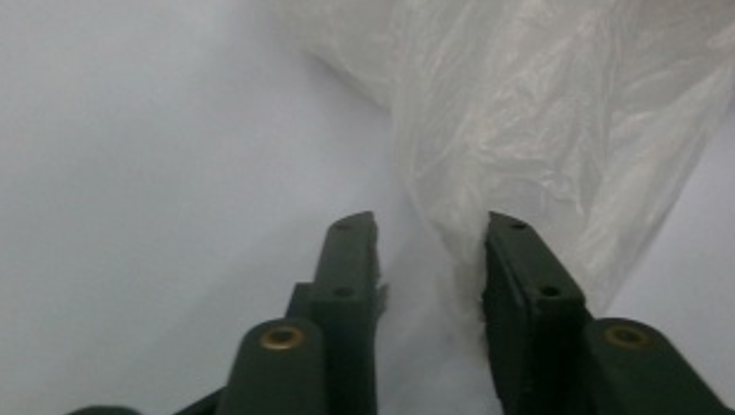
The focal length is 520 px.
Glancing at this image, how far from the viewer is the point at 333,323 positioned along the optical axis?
0.246 feet

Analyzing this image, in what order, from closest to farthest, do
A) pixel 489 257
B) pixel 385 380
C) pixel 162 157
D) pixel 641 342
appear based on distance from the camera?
pixel 641 342 < pixel 489 257 < pixel 385 380 < pixel 162 157

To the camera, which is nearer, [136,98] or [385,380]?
[385,380]

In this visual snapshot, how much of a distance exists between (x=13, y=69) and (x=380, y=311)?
0.436ft

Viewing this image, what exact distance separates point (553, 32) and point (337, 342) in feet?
0.368

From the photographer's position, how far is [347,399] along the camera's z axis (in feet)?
0.245

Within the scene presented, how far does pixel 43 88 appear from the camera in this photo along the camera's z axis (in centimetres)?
15.4

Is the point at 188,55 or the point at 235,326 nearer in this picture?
the point at 235,326

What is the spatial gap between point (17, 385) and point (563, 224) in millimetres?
133

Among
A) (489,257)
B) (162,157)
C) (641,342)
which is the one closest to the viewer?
(641,342)

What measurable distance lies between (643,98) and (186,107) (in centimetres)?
13.7

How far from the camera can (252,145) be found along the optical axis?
14.8 centimetres

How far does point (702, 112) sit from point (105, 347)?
17.7 cm

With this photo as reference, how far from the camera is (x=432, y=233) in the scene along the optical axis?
4.59 inches

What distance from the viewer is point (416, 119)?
0.129 meters

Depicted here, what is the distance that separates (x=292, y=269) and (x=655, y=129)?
11.1cm

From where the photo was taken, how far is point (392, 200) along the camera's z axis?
135mm

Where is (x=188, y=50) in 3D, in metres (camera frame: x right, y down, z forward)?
(-0.056, -0.049, 0.162)

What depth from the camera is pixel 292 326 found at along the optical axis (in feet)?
0.238

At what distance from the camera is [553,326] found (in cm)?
7.3

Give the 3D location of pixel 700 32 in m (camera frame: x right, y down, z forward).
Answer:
(0.111, -0.058, 0.169)

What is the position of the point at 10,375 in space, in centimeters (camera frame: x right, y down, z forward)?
(-8.2, 3.9, 11.7)

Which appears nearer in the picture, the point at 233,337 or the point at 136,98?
the point at 233,337
